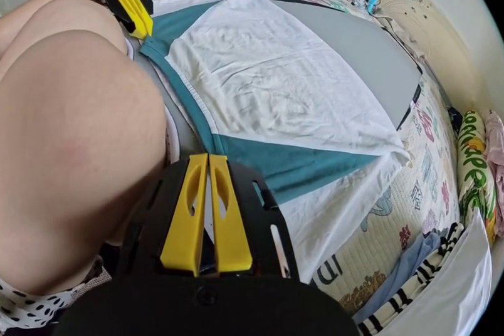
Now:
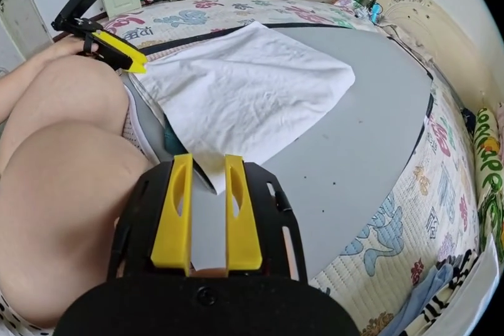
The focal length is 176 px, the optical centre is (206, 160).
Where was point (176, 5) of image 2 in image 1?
out of view
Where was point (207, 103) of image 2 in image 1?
[208, 57]
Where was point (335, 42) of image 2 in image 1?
[329, 23]
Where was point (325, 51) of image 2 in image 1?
[319, 29]
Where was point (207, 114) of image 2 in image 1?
[208, 66]
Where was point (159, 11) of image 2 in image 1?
out of view
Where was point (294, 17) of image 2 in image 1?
out of view
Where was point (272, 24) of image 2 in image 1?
out of view
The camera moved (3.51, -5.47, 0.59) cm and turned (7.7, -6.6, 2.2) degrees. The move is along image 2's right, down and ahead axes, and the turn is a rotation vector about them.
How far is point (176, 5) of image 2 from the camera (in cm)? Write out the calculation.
Match in image 1: out of view, so can't triangulate
Depth by eye ≈ 76.9 cm
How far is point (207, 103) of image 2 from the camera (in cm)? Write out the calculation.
Match in image 1: (208, 57)
Lens distortion: too large to triangulate
Depth by eye ≈ 37.1 cm
